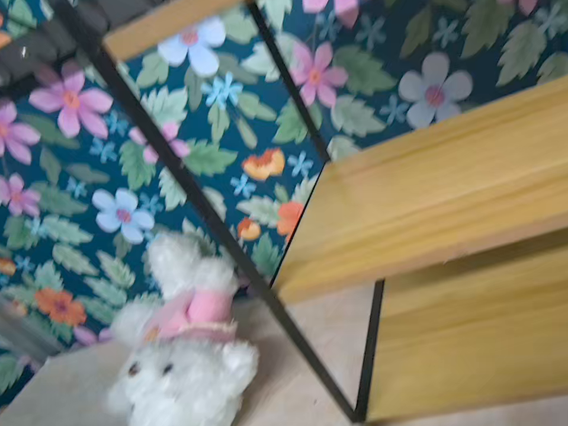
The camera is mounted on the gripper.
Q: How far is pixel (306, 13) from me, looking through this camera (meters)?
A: 0.469 meters
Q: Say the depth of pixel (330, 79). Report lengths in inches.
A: 19.6 inches
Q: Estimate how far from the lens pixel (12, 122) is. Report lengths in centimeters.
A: 67.2 centimeters
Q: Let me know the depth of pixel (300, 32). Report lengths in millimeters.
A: 482 millimeters
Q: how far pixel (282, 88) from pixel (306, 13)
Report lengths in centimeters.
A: 9.1 centimeters
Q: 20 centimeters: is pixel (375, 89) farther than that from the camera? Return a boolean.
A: True
